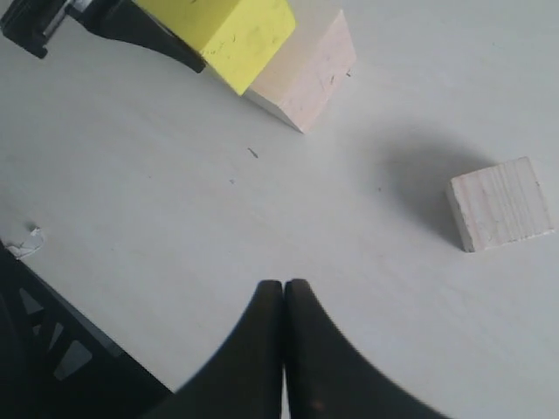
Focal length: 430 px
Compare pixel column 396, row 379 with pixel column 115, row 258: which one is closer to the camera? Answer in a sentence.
Comparing pixel column 396, row 379 with pixel column 115, row 258, the nearer to the camera is pixel column 396, row 379.
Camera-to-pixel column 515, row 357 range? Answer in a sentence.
The z-distance from the camera to pixel column 515, row 357 is 0.307 m.
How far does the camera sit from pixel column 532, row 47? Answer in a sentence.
The z-distance from the camera to pixel column 532, row 47 is 0.329 m.
